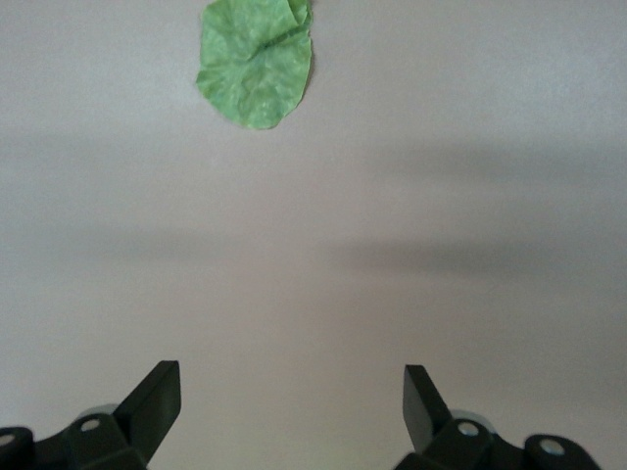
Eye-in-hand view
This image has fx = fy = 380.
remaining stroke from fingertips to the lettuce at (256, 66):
192 millimetres
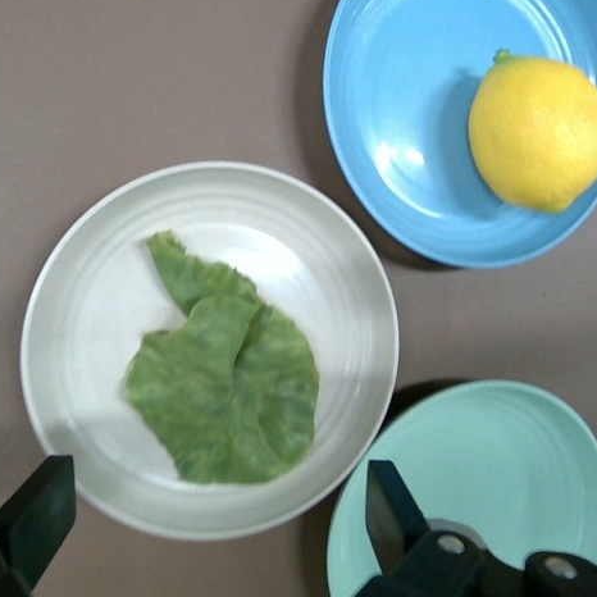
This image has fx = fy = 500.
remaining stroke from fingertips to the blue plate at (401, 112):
139 millimetres
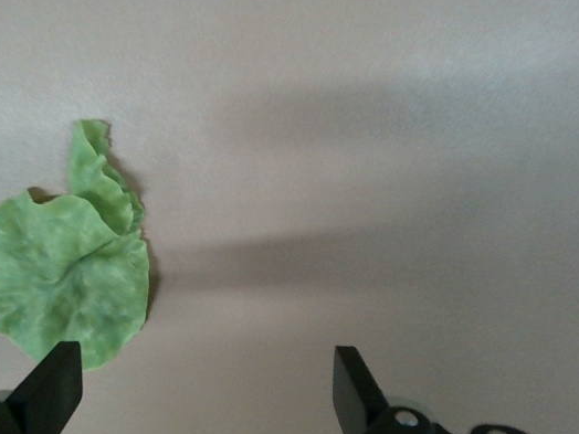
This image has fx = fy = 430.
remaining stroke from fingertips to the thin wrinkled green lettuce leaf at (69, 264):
79 millimetres
